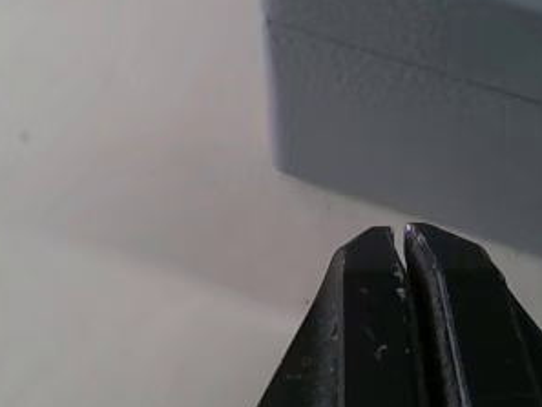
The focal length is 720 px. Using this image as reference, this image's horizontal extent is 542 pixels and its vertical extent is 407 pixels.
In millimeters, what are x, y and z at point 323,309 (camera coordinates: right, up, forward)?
(6, -11, 76)

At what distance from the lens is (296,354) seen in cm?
7.0

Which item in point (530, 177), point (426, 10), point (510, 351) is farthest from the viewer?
point (530, 177)

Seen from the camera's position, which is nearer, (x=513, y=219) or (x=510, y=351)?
(x=510, y=351)

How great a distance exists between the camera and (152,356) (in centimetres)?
12.3

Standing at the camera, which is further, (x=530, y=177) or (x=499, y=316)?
(x=530, y=177)

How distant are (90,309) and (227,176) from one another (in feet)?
0.114

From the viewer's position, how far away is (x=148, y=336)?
12.4 cm

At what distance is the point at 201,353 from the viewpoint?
0.123 meters

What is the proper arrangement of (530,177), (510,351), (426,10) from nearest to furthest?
1. (510,351)
2. (426,10)
3. (530,177)

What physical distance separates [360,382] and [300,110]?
62mm

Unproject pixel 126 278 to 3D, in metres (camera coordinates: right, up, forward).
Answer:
(-0.025, -0.013, 0.129)

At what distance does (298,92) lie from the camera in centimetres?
11.3

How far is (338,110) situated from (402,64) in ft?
0.055

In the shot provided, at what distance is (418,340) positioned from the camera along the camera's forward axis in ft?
0.239

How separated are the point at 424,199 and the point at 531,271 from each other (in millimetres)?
25

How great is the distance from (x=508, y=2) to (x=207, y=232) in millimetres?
70

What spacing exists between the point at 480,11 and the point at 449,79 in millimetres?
13

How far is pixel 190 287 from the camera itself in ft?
0.421

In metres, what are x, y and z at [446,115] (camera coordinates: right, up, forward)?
(0.026, 0.013, 0.105)

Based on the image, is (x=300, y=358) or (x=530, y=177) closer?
(x=300, y=358)

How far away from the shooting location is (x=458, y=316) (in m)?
0.069

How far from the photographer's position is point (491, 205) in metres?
0.120
